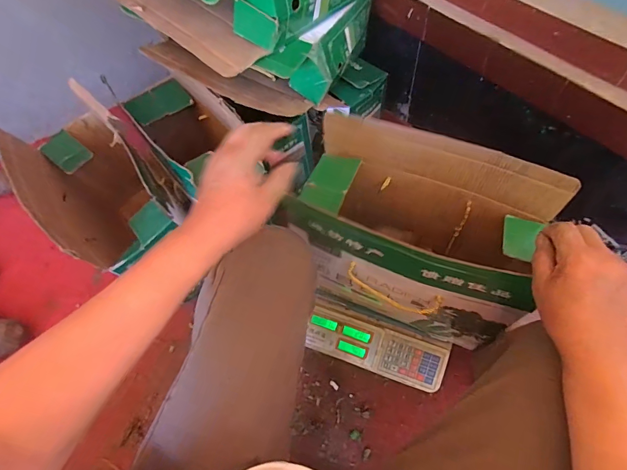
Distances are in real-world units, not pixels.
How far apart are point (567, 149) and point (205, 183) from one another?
28.16 inches

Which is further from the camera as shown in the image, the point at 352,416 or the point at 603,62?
the point at 352,416

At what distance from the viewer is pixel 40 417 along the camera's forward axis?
262 millimetres

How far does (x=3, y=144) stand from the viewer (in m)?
0.673

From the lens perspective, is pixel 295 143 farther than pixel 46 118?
No

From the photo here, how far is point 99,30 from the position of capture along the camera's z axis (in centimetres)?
103.0

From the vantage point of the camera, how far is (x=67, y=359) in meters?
0.269

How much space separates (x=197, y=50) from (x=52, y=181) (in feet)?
1.293

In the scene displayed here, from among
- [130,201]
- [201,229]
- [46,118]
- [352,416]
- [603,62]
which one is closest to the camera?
[201,229]

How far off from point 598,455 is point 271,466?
28.0 centimetres

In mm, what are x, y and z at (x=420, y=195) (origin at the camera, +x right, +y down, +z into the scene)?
(177, -64, 610)

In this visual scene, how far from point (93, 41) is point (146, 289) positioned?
40.91 inches

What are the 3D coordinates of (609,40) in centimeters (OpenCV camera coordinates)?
(44.1, -28.8, 54.5)

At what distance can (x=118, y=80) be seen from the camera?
44.67 inches

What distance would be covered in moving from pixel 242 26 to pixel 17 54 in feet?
2.379

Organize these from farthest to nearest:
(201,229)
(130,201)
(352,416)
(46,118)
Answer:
1. (46,118)
2. (130,201)
3. (352,416)
4. (201,229)

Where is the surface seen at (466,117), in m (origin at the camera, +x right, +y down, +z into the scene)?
(0.362, -0.276, 0.877)

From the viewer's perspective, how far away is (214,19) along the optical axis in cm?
63.9

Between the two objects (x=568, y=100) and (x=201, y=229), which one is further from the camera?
(x=568, y=100)

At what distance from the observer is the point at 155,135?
31.93 inches

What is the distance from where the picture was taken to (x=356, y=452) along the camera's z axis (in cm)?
70.7

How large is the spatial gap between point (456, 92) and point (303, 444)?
0.832m

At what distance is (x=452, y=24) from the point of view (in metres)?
0.697
